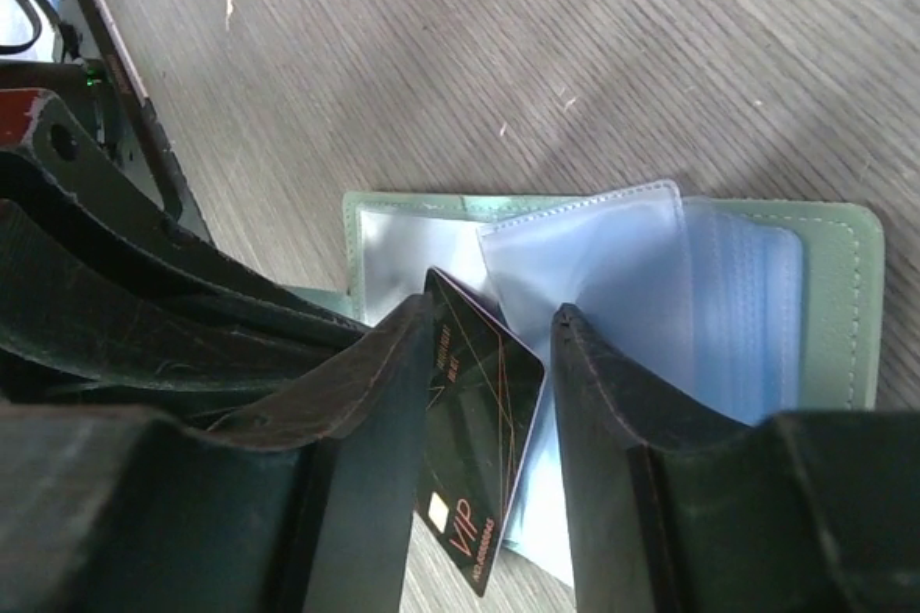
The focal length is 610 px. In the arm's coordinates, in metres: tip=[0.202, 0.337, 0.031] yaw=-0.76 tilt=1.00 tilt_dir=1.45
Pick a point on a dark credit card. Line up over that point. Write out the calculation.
Dark credit card: at (487, 382)
Going straight down, the gripper lands at: (521, 303)
Offset right in the picture ≈ -0.011 m
Offset up in the picture ≈ -0.024 m
Picture right, in the arm's axes = (cos(yaw), sin(yaw)) = (cos(-0.76), sin(-0.76)) = (0.725, -0.689)
Picture up, in the arm's axes = (-sin(yaw), cos(yaw)) = (0.689, 0.725)
Move = offset right · picture right + offset up · picture up = -0.011 · (0.725, -0.689) + (-0.024) · (0.689, 0.725) = (-0.025, -0.010) m
Target = tip + move = (0.202, 0.337) + (-0.025, -0.010) = (0.177, 0.327) m
Length of the move = √((-0.025)² + (-0.010)²) = 0.027 m
Lined up before moving (within 0.02 m)? 0.027 ≥ 0.02, so no
